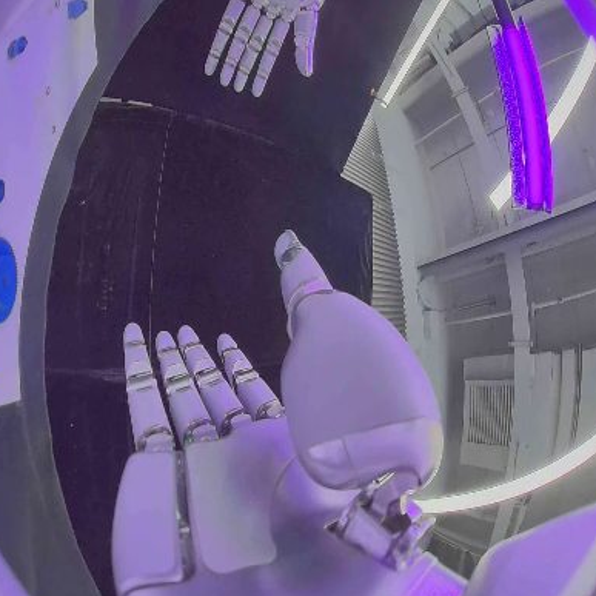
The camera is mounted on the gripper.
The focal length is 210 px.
dist the surface at (277, 314) to the surface at (122, 168)	76.2 centimetres
the surface at (139, 211)–the surface at (250, 164) distance	45.5 centimetres
the surface at (159, 250) camera range	61.4 centimetres
distance from camera to the surface at (250, 164)	76.6 centimetres
Distance (the surface at (159, 250), the surface at (187, 148))	33.3 centimetres
camera-to-surface at (139, 211) distance	57.3 centimetres
depth at the surface at (277, 314)	82.3 centimetres
the surface at (143, 184) camera distance	57.9 centimetres
